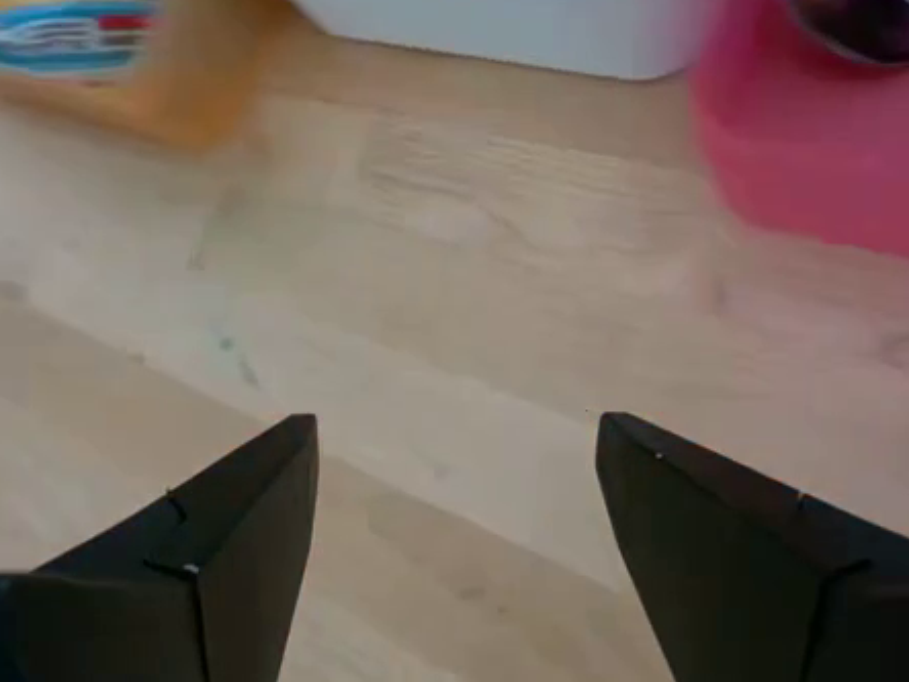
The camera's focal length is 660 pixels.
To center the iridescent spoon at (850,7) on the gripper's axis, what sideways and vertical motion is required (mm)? 129 right, 77 up
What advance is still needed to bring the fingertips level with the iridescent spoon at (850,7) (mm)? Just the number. 125
